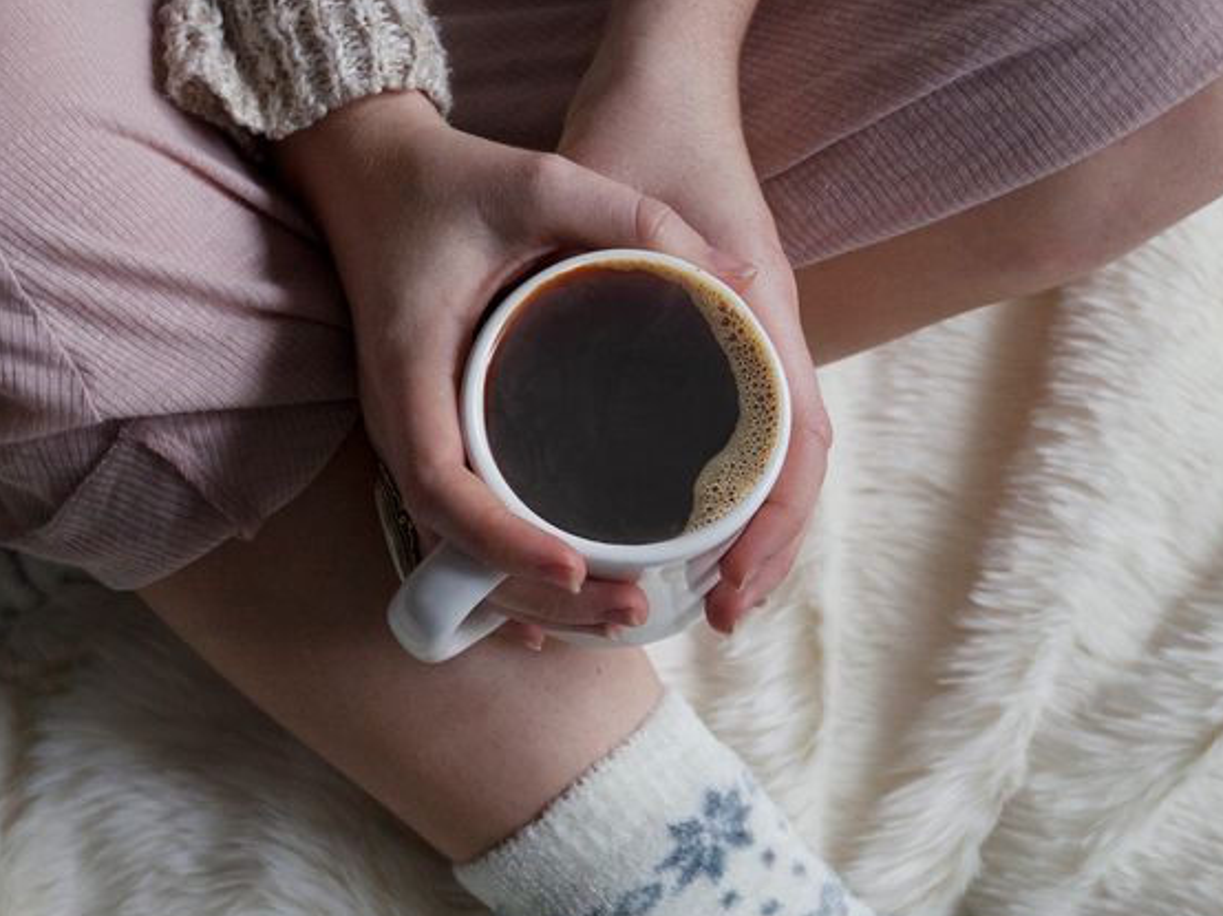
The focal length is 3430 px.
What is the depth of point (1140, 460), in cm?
111.5
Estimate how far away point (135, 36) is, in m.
0.977
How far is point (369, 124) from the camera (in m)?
0.976
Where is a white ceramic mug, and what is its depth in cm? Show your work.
Position in the image: (656, 563)
Opposite edges: (447, 661), (747, 307)
Size in pixels = √((747 − 447)² + (661 − 307)²) = 464 px
Physical size ≈ 12.0 cm
Distance = focal length × physical size / size in pixels = 3430 × 12.0 / 464 = 88.7 cm
